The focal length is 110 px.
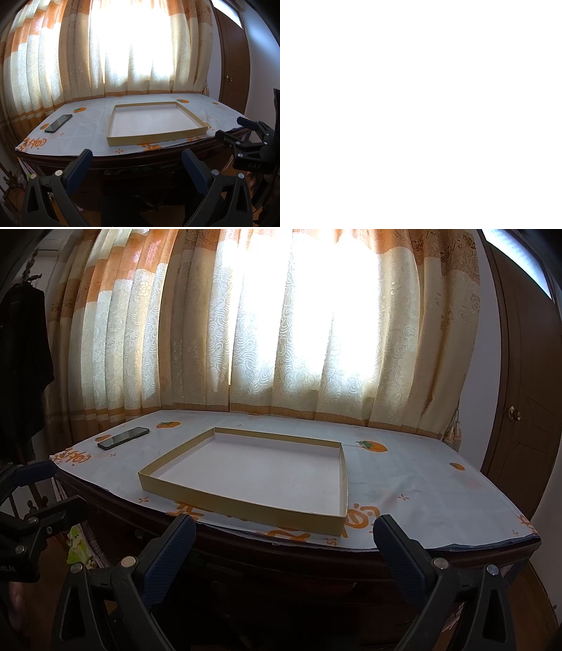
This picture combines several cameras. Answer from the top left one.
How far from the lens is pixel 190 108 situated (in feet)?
1.579

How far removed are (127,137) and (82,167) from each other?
0.182 meters

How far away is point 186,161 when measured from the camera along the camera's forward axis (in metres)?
0.092

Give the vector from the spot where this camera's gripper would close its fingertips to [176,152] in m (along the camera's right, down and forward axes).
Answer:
(0.103, 0.051, 0.122)

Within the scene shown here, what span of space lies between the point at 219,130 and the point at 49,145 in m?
0.441

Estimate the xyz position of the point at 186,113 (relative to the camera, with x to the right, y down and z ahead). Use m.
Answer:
(0.209, -0.023, 0.416)

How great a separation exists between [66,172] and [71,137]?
294 mm

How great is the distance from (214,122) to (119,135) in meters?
0.364

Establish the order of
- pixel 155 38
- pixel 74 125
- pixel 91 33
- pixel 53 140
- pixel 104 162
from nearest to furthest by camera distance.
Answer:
pixel 104 162, pixel 53 140, pixel 74 125, pixel 91 33, pixel 155 38

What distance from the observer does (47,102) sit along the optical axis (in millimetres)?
600

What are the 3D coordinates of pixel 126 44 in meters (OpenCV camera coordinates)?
(-0.070, -0.484, 0.566)

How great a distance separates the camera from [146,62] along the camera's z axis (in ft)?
2.122

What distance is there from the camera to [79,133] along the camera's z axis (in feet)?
1.067

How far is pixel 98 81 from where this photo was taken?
2.173ft

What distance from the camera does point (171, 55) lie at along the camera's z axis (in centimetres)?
65.3

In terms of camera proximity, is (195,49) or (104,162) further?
(195,49)

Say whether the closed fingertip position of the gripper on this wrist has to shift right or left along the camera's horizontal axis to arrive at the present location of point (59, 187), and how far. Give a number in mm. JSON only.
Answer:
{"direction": "left", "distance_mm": 50}

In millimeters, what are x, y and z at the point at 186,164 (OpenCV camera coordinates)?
(50, 45, 91)

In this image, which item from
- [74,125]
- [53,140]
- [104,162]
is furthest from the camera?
[74,125]

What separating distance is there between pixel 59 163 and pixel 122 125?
0.811 feet

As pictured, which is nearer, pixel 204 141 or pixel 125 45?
pixel 204 141

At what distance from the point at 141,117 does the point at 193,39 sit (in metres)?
0.742

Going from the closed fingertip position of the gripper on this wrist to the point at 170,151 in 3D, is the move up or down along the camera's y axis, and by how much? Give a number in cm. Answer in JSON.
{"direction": "down", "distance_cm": 4.7}

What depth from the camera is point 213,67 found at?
0.740 meters

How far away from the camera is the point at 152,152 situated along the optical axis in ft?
0.826

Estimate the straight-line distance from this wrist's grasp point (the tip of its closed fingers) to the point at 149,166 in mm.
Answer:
147

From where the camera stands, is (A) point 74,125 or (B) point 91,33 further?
(B) point 91,33
